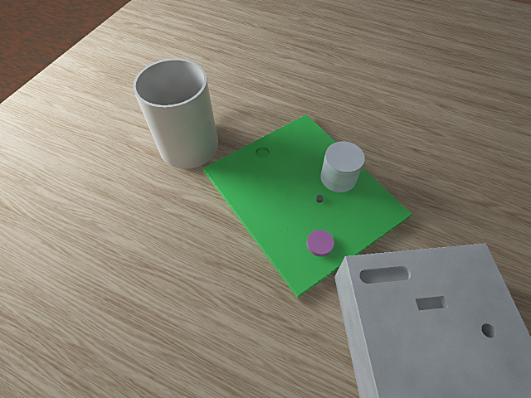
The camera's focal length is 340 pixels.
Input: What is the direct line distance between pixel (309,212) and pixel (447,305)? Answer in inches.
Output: 6.9 inches.
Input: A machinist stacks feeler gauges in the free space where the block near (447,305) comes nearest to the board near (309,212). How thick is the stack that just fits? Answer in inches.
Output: 0.2 inches.
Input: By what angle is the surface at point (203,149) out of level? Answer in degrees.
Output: 90°.
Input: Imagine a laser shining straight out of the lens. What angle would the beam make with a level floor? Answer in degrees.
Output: 58°.
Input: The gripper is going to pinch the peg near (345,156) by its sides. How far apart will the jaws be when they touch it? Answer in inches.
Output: 1.8 inches.
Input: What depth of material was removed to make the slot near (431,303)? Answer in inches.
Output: 0.3 inches.
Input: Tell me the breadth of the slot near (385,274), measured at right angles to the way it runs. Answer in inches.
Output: 0.5 inches.
